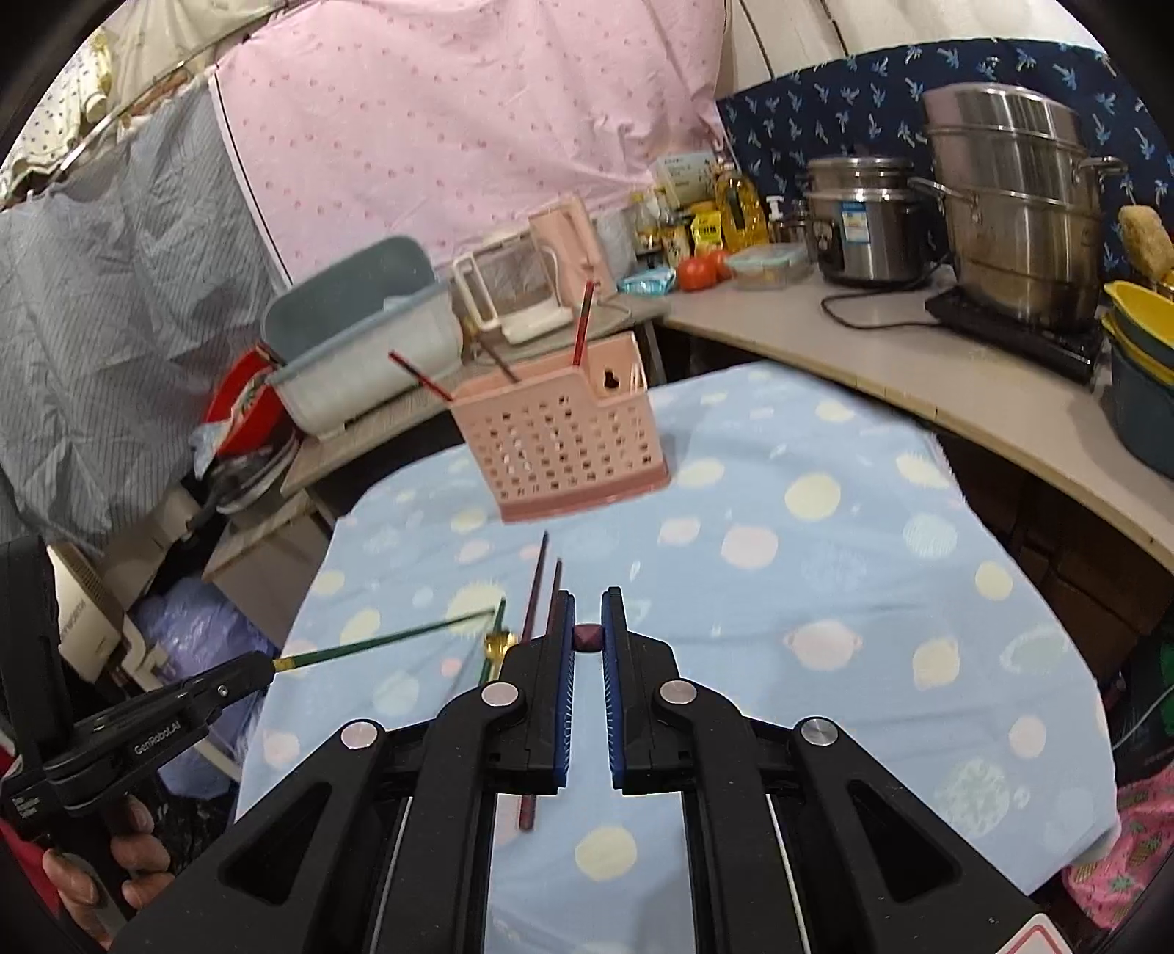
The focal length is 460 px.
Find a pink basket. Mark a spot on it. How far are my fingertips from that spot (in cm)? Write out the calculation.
Where the fingertips would meet: at (594, 619), depth ~ 12.9 cm
Pink basket: at (560, 442), depth ~ 43.5 cm
Forward = object depth - fingertip depth = 43.5 - 12.9 = 30.6 cm
Right of the fingertips ~ -3.0 cm
Down from the fingertips ~ -8.6 cm
Total distance = sqrt(forward**2 + right**2 + down**2) = sqrt(30.6**2 + (-3.0)**2 + (-8.6)**2) = 31.9 cm
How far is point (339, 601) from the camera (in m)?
0.458
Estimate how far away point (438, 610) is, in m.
0.405
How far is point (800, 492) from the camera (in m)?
0.378
